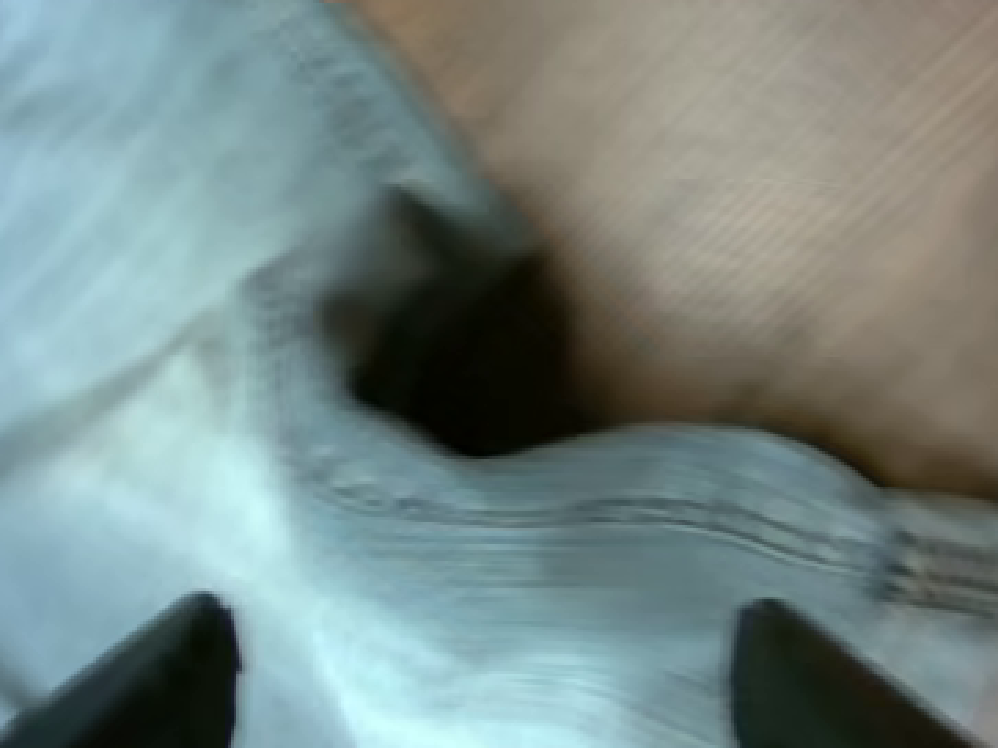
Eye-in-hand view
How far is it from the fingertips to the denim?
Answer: I'd put it at 0.253 m.
